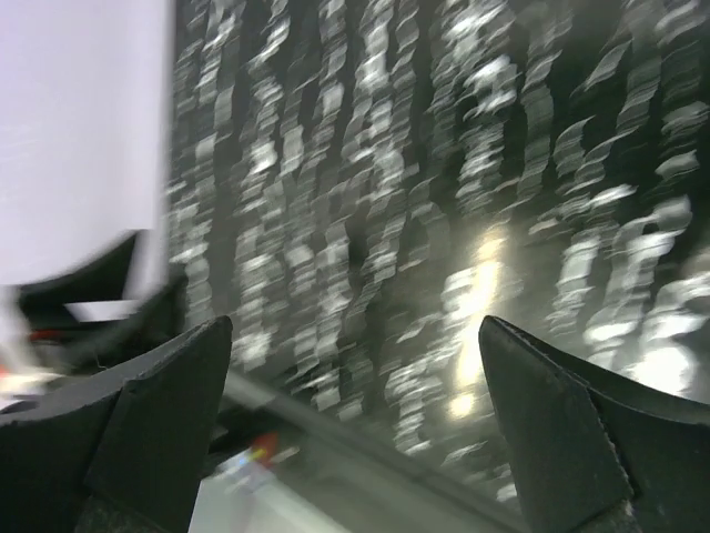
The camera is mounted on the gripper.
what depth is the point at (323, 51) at ~495 mm.
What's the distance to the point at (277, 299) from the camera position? ~566 mm.
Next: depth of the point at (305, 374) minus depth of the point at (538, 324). ~167 mm.
